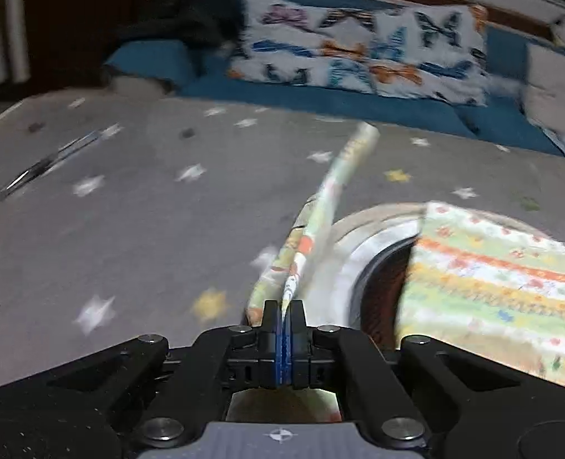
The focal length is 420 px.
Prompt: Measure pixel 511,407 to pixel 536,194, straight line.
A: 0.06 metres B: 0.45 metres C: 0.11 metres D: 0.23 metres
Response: B

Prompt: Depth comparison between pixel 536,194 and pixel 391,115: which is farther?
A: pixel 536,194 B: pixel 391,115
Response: B

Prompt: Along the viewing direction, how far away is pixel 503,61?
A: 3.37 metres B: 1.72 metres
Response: B

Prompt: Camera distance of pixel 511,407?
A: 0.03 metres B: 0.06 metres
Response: B

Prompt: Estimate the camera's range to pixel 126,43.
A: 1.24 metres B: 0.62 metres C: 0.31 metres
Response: A

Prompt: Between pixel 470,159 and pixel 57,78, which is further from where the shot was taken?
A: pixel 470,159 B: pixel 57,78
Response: B

